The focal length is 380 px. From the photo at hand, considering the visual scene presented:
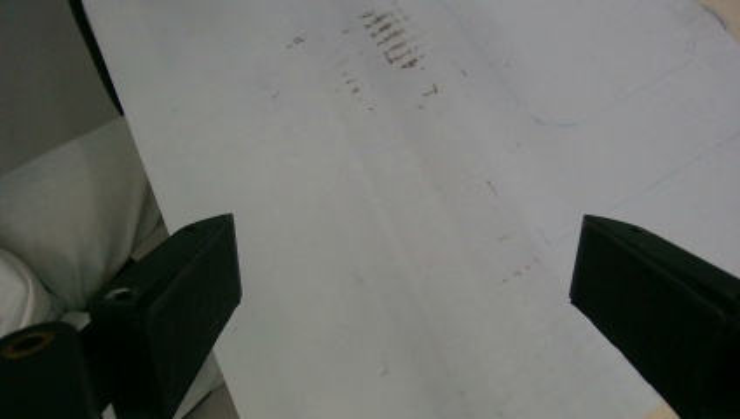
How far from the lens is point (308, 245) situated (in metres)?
0.285

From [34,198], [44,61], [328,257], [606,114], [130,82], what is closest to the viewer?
[328,257]

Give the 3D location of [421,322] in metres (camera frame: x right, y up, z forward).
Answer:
(0.037, -0.080, 0.267)

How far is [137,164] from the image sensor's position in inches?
18.33

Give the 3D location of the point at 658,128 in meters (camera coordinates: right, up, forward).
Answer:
(0.236, 0.066, 0.308)

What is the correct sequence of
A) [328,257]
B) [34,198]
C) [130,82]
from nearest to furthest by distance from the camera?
[328,257] < [130,82] < [34,198]

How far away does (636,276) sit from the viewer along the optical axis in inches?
3.01

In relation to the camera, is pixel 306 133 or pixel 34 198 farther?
pixel 34 198

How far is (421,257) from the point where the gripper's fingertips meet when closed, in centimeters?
17.3

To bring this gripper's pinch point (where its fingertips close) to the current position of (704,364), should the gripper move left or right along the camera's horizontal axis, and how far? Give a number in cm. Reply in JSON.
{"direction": "right", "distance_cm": 4.8}

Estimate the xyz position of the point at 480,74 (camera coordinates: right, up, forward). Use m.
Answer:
(0.096, 0.116, 0.326)

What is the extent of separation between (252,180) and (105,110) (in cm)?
105.3

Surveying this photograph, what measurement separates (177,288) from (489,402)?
0.244 meters

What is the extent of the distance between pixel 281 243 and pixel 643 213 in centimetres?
27.5

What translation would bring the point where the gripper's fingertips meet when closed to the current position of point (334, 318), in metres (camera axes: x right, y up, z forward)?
(-0.034, -0.071, 0.157)

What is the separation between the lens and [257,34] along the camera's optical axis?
345 mm

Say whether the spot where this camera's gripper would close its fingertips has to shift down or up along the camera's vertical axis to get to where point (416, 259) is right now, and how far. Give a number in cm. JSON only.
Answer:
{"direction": "down", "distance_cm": 3.1}

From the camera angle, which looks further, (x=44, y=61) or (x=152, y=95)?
(x=44, y=61)

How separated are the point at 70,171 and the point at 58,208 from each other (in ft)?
0.148

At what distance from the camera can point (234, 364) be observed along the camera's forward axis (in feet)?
0.859

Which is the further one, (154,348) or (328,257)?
(328,257)

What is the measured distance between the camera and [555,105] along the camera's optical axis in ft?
1.036

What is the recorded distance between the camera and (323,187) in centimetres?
29.9

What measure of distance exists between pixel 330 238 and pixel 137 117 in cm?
20.0

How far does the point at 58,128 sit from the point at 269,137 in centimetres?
111.2

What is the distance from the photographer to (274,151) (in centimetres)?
30.9

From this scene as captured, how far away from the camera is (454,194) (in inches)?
11.59
